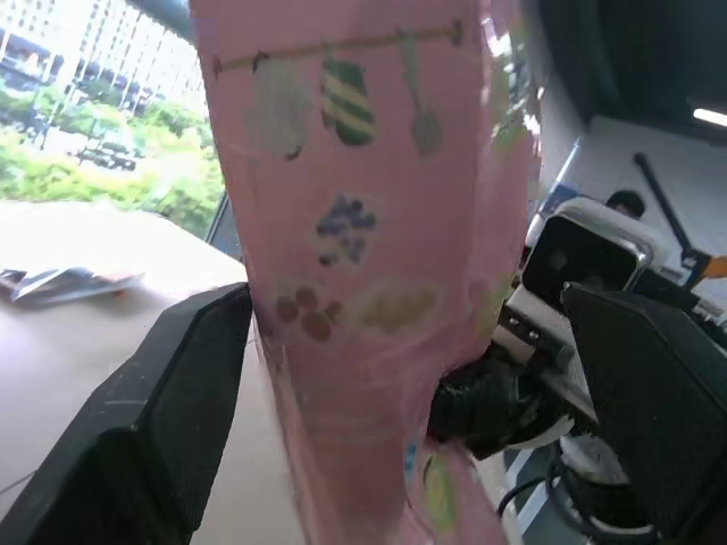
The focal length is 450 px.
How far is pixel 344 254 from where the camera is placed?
0.076m

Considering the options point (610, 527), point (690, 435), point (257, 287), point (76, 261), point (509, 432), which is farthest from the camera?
point (76, 261)

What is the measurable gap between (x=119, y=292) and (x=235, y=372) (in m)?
0.580

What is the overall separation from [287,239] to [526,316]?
0.130 meters

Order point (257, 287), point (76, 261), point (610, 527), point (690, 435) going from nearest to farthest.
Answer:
point (690, 435) → point (257, 287) → point (610, 527) → point (76, 261)

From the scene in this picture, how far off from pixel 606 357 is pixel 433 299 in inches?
1.45

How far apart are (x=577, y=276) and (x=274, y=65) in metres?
0.143

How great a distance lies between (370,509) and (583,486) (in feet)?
0.794

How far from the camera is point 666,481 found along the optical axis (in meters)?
0.068

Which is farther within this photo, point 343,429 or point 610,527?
point 610,527

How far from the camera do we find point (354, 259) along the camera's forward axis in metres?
0.076

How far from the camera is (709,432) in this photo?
0.061 metres

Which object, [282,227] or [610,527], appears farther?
[610,527]

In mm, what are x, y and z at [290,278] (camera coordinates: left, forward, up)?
(13, 82, -1)

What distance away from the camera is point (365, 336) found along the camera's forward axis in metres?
0.081

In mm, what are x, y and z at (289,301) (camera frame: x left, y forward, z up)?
(14, 84, -5)

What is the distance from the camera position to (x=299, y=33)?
0.216ft

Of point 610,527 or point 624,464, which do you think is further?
point 610,527

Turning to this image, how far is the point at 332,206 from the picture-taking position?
74 millimetres

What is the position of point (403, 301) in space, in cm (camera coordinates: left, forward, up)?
(-0.7, 7.8, -0.5)

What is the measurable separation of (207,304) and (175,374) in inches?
0.67

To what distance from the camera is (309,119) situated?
0.069 meters

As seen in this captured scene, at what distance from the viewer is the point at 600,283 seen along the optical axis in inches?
6.52
